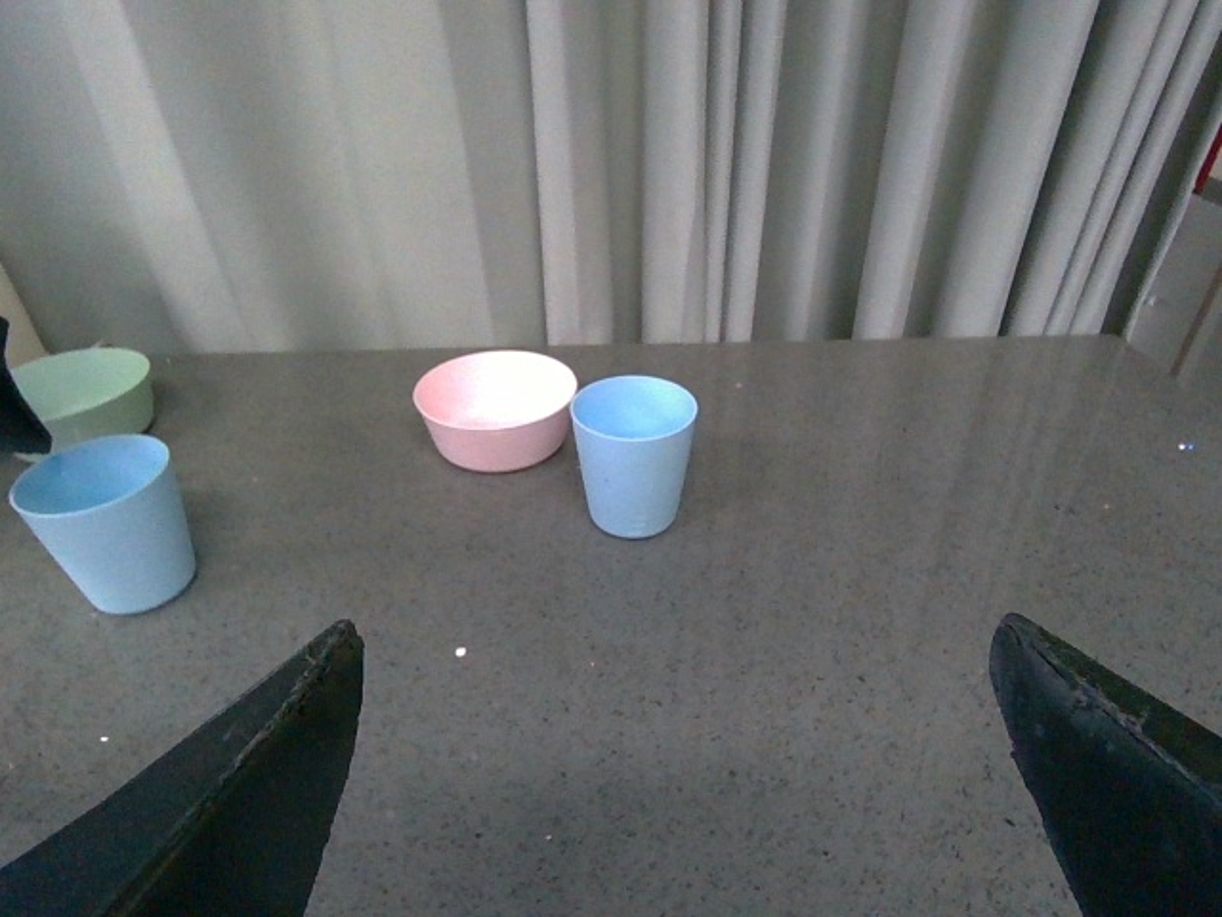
Hooking the sage-green bowl located at (x=73, y=390) and towing it rightward across the picture would take it which way, toward the centre or away from the centre?
[a] toward the centre
[b] away from the centre
a
As a diptych made by cutting this image in two, which panel shows the part of the sage-green bowl located at (x=73, y=390), left or right?
[a] right
[b] left
b
